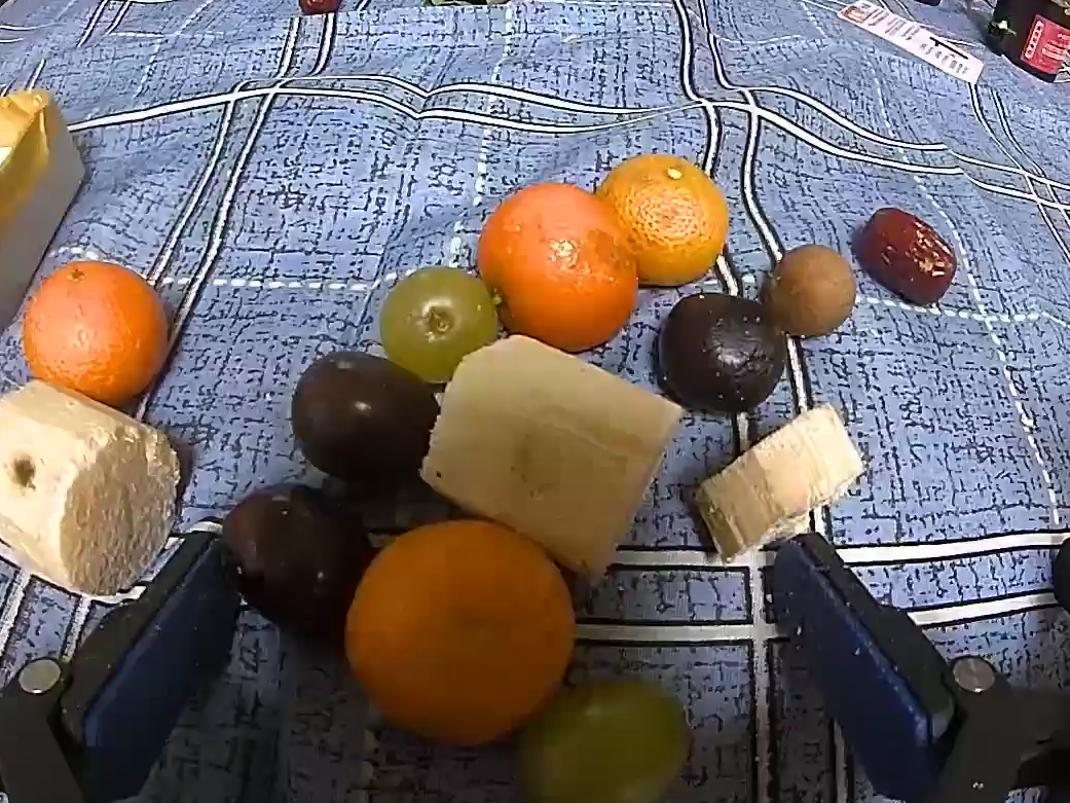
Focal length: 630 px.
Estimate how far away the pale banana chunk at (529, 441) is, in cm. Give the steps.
True size ≈ 3.4 cm
Edges: (443, 399), (644, 497)
Size in pixels = √((644 - 443)² + (497 - 399)²) = 224 px
Distance from the camera = focal length · true size / size in pixels = 630 · 3.4 / 224 = 9.6 cm
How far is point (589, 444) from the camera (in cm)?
9.4
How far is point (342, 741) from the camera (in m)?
0.091
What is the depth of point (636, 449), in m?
0.093
